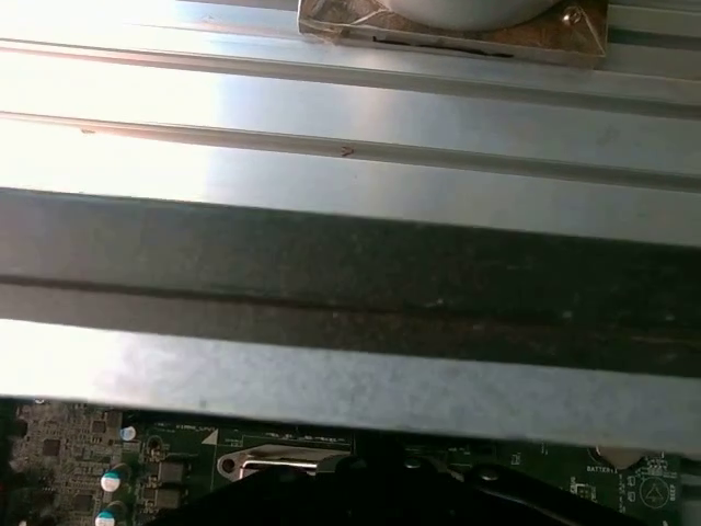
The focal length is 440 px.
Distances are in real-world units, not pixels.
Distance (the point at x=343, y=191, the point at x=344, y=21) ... 0.09 metres
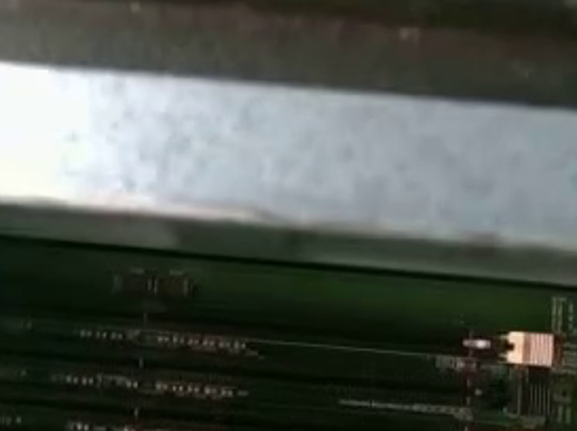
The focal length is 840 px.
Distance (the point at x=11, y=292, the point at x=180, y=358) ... 0.04 metres
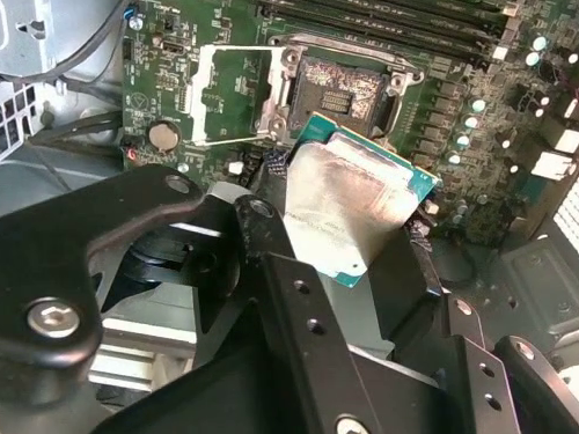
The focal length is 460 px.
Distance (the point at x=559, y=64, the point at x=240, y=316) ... 0.29 metres
